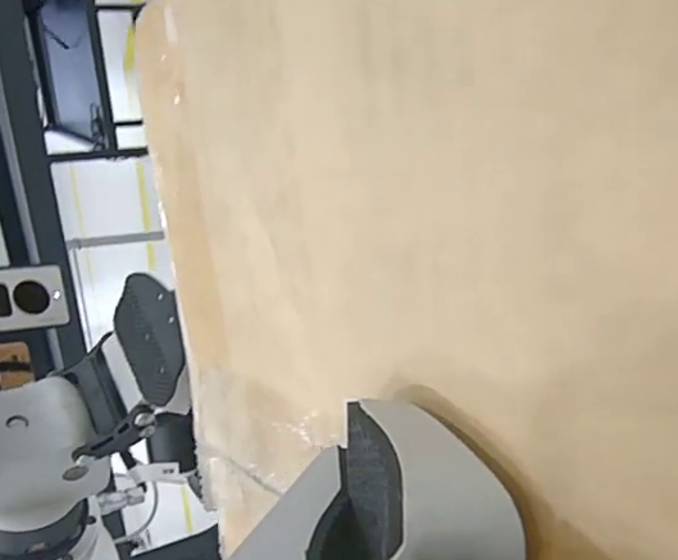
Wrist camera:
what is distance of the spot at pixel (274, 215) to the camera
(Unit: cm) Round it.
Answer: 15 cm.
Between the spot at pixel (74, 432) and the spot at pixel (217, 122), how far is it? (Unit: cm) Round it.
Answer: 17 cm.
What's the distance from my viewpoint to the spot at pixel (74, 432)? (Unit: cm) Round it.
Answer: 27 cm.
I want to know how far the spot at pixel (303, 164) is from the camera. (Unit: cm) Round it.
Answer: 14 cm.
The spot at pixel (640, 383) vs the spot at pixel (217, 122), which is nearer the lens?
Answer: The spot at pixel (640, 383).
